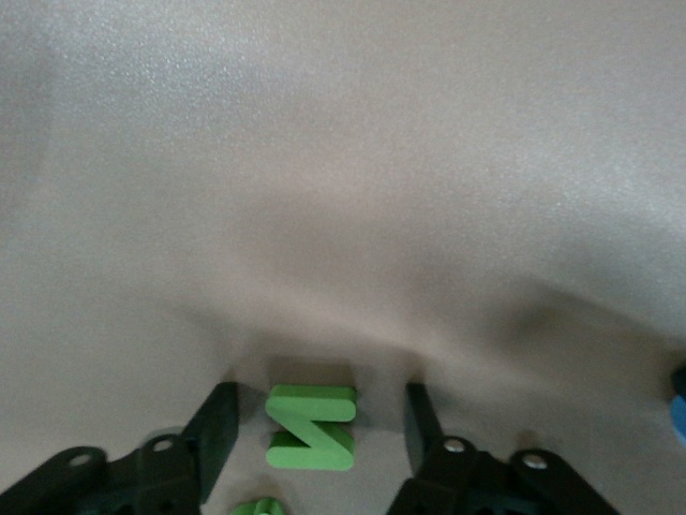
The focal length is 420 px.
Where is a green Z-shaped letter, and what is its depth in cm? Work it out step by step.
Position in the image: (311, 412)
Edge pixels: (308, 468), (311, 386)
Size in pixels = sqrt((311 - 308)^2 + (468 - 386)^2) = 82 px
True size: about 3.1 cm
Depth = focal length * true size / size in pixels = 420 * 3.1 / 82 = 15.9 cm
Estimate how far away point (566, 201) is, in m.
0.133
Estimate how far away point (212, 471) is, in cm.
13.1
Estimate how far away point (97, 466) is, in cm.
10.3
